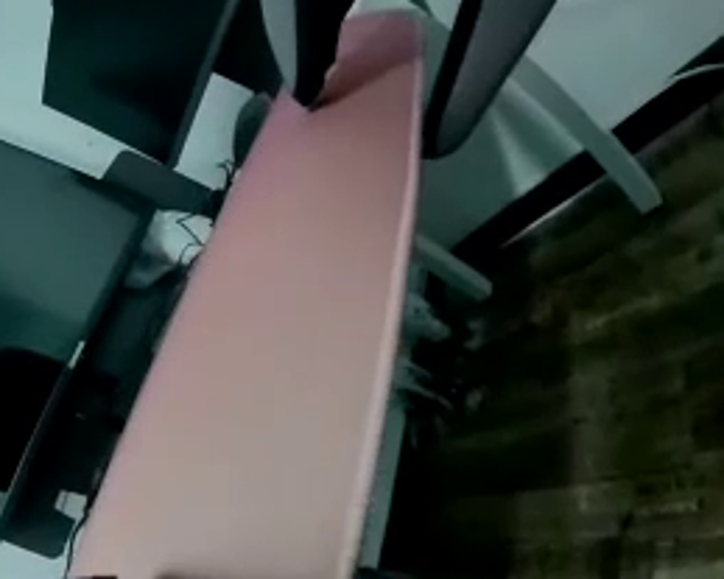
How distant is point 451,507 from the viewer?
0.96 metres

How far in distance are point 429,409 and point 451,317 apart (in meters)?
0.31

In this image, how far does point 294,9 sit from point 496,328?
1099 millimetres

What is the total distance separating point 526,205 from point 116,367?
1101 mm

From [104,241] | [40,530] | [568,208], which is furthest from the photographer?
[568,208]

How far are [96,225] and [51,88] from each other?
0.36 metres

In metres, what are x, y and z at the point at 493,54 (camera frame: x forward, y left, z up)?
(0.149, -0.049, 0.083)

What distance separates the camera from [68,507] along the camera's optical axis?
0.48m

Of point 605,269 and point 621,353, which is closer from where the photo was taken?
point 621,353

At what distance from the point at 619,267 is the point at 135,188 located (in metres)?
1.03

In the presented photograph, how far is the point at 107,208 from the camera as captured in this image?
632mm

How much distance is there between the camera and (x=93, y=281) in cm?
56.6

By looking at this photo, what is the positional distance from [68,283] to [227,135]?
58.6 centimetres

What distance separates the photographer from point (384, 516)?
98.6 centimetres

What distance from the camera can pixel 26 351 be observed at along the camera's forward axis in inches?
18.33

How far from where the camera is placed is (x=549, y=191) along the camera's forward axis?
1.15 metres

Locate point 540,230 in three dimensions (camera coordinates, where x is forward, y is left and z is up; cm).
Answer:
(119.3, -48.9, 16.6)

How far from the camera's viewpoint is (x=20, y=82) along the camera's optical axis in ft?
3.02

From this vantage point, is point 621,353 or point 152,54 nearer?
point 152,54

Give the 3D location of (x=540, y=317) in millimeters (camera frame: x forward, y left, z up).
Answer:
(1052, -437, -58)

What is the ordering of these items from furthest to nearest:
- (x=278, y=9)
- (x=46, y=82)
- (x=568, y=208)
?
(x=568, y=208)
(x=46, y=82)
(x=278, y=9)

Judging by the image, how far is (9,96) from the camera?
0.94 metres

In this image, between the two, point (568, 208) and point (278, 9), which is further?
point (568, 208)
